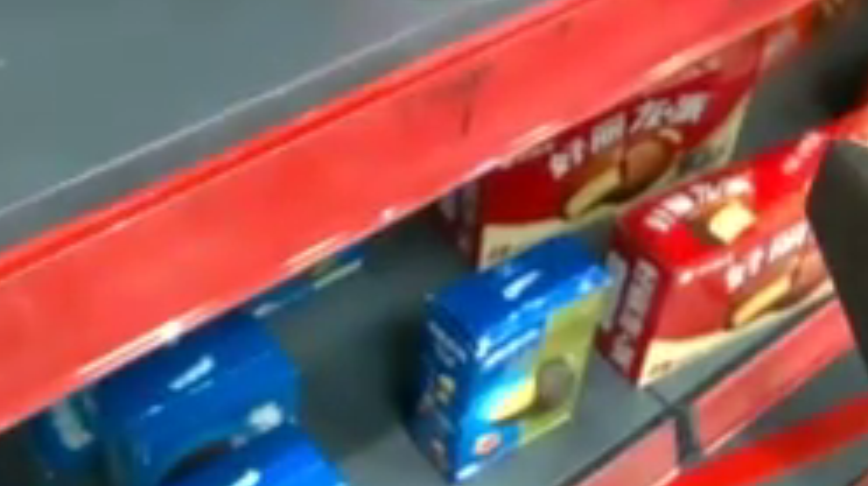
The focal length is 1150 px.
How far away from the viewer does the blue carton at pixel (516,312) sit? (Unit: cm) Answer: 61.4
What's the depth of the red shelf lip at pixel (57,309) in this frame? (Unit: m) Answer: 0.272
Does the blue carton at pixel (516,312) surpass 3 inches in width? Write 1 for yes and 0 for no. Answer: 1
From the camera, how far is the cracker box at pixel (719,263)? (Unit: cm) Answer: 68.0
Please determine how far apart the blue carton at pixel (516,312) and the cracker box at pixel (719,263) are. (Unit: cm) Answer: 15.1
